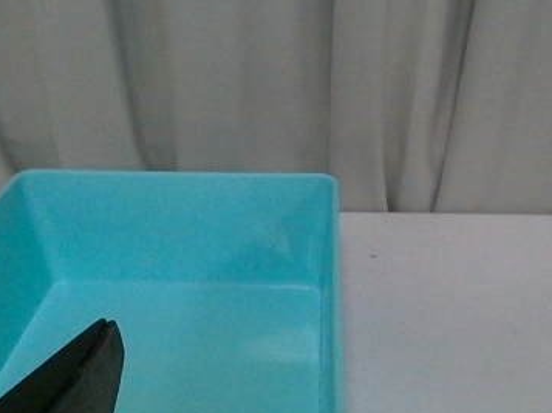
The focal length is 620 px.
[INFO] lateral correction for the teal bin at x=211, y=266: left 85 mm
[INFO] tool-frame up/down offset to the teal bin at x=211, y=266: down 231 mm
